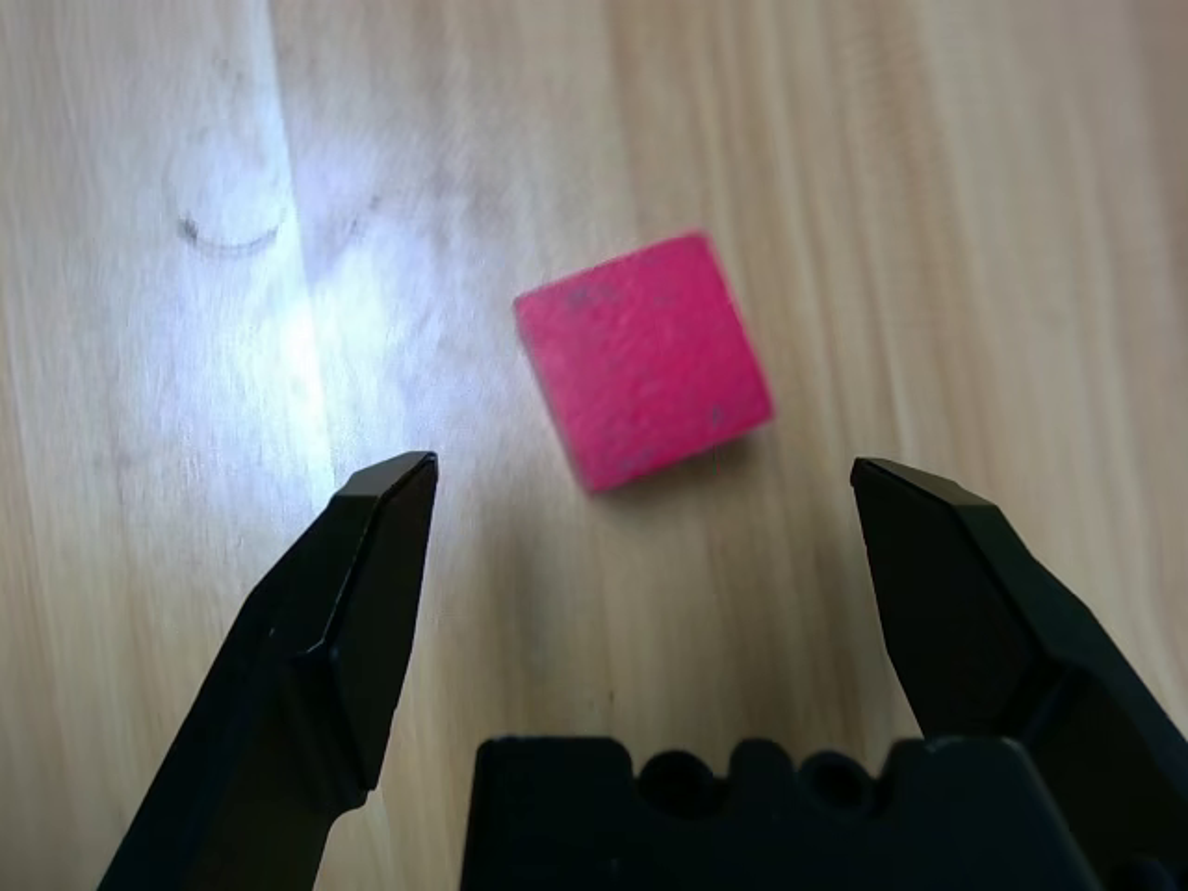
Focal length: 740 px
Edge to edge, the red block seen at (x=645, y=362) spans 4.2 centimeters.
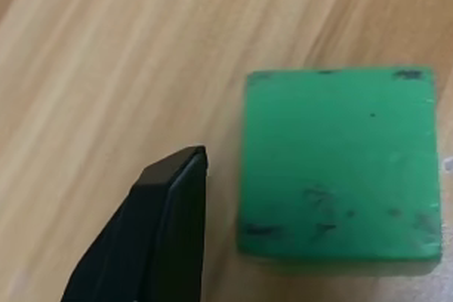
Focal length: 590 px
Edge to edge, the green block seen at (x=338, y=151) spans 4.0 centimeters.
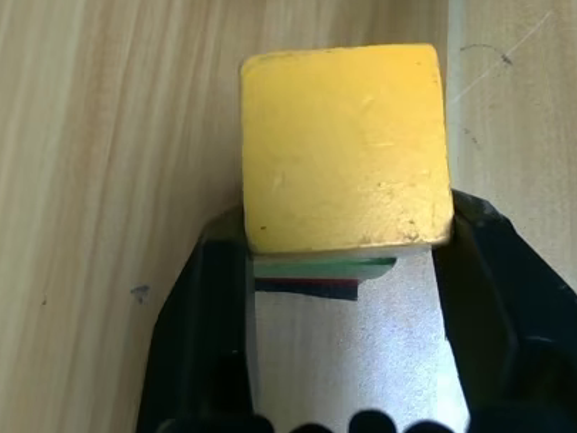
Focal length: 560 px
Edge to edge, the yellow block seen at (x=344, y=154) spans 3.9 centimeters.
